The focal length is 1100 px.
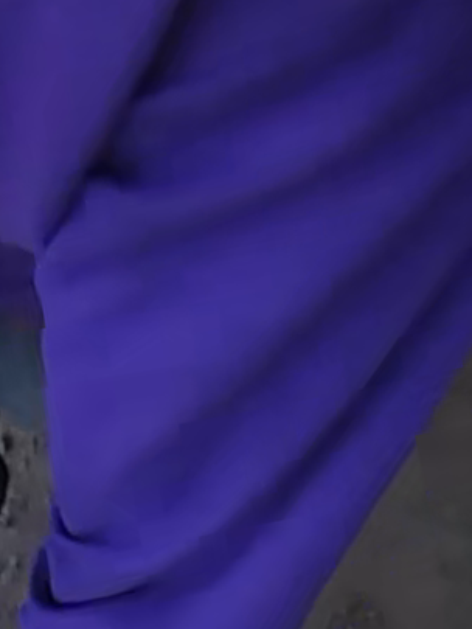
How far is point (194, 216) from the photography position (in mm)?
187

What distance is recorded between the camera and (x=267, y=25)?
15.1 centimetres

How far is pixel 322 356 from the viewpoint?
211 mm

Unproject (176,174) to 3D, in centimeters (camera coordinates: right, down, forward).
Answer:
(-0.9, -2.2, 18.0)

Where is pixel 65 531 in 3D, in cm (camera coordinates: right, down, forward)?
(-4.9, 6.3, 31.5)

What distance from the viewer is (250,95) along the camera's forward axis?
6.37 inches

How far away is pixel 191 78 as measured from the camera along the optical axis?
16.3cm

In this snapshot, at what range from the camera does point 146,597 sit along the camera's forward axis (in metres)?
0.296

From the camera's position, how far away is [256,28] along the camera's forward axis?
0.152 meters

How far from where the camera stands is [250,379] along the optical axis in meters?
0.220

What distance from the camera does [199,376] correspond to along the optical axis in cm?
22.6

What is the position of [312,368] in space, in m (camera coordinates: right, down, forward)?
(0.015, 0.011, 0.215)

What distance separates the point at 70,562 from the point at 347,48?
21.0 centimetres
